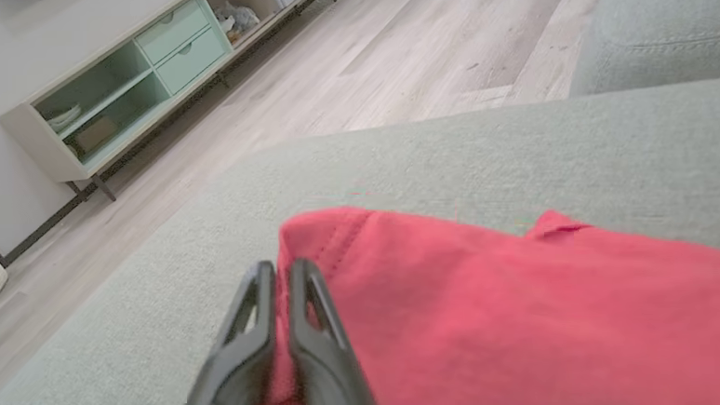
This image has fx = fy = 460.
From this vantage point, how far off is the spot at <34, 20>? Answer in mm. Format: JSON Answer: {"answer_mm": 1832}
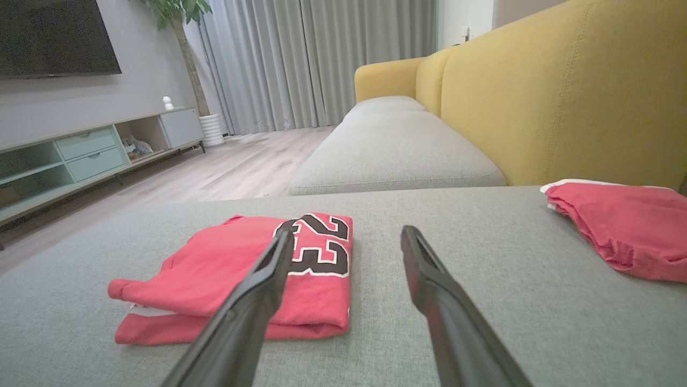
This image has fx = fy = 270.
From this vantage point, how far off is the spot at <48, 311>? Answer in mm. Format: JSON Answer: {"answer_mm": 282}
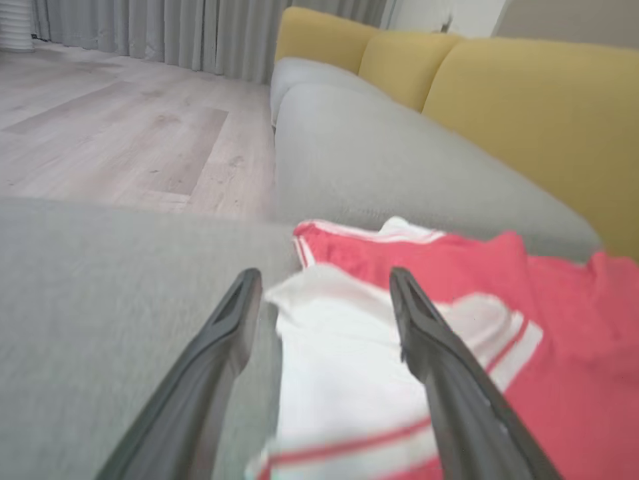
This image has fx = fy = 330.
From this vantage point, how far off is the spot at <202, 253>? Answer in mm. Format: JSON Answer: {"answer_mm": 220}
